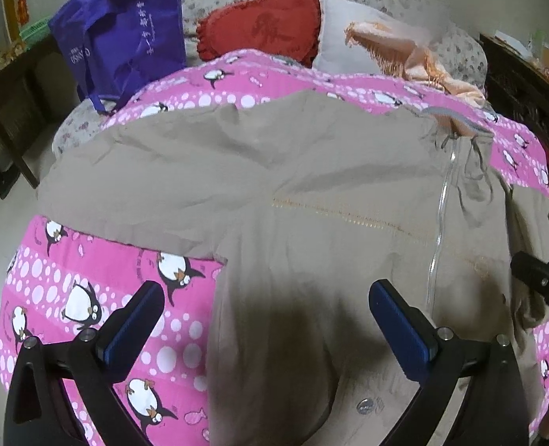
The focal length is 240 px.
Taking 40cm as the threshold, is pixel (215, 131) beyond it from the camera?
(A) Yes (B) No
B

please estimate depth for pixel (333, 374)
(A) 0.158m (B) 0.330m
A

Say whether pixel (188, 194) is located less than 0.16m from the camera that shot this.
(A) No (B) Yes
A

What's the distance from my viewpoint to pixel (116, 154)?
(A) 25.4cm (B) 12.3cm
A

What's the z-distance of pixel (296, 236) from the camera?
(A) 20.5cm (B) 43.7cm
A

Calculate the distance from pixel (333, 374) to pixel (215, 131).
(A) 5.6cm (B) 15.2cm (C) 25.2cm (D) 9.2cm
C

